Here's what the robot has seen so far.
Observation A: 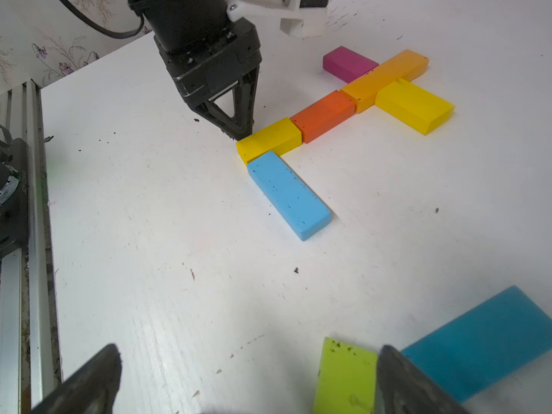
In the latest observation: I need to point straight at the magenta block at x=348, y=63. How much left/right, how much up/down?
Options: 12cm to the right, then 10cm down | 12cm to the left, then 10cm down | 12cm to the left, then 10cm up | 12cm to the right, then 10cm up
12cm to the right, then 10cm up
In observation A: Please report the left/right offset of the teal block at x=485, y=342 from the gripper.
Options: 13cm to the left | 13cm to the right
13cm to the right
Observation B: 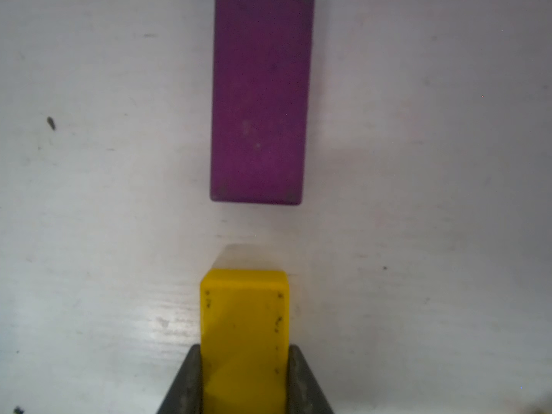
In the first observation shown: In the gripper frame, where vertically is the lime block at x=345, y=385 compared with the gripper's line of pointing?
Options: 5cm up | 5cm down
5cm down
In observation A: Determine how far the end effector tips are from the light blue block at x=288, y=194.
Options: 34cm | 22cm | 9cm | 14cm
14cm
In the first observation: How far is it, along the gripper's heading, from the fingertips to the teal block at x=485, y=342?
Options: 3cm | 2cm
3cm
